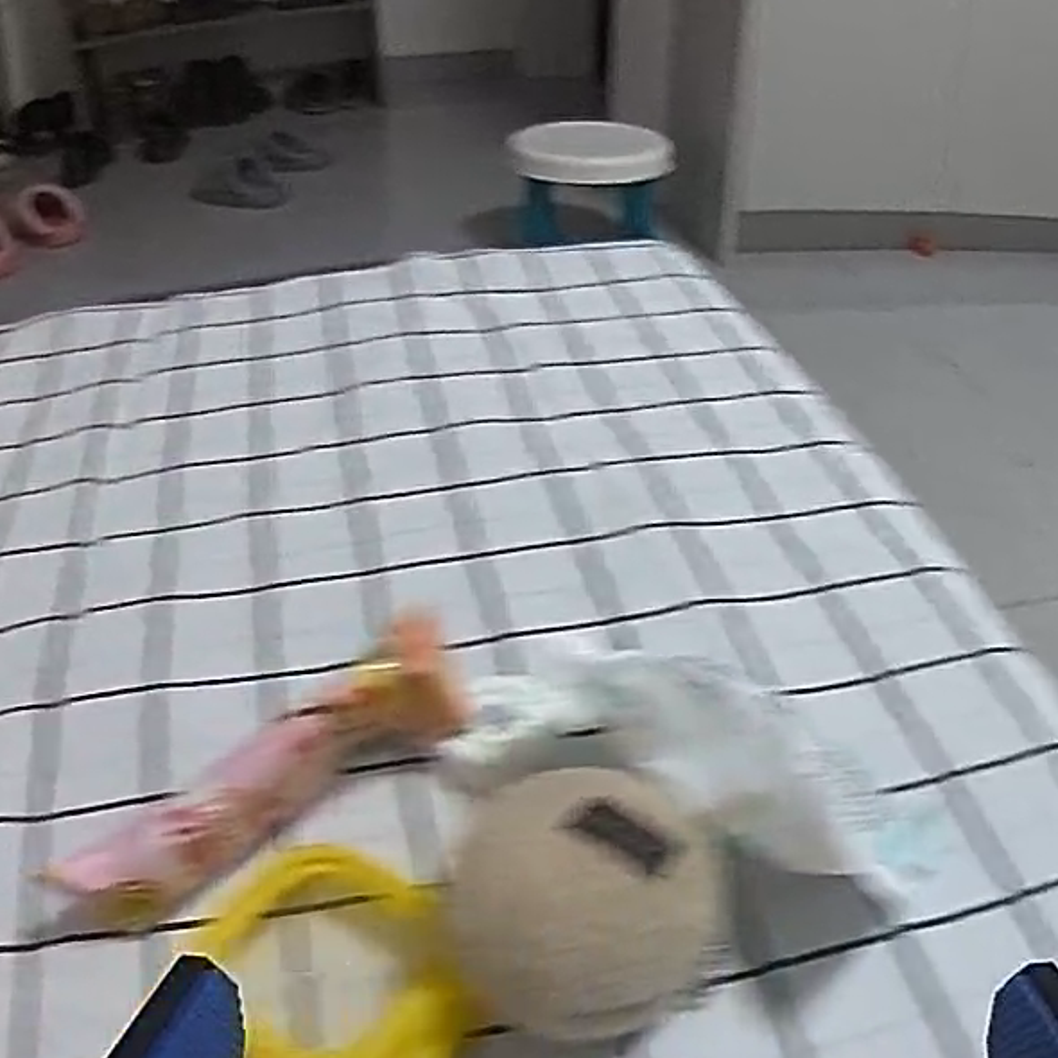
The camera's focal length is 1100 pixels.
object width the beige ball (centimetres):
6.5
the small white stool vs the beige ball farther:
small white stool
